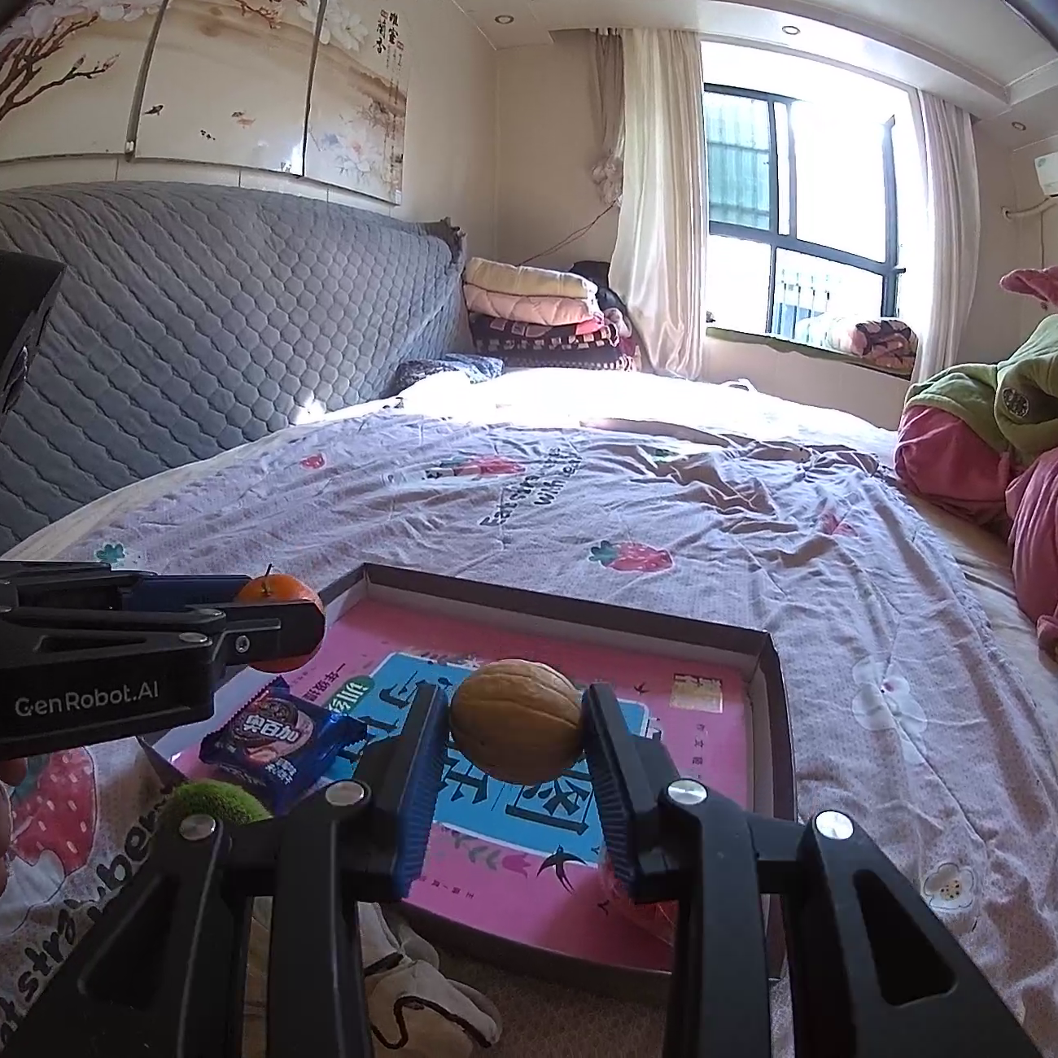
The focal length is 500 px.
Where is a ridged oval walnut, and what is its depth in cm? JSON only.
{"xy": [517, 719], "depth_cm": 10.7}
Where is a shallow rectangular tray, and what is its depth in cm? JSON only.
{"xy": [781, 716], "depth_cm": 22.7}
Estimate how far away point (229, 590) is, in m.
0.172
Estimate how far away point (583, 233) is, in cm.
228.1
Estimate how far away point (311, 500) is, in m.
0.539
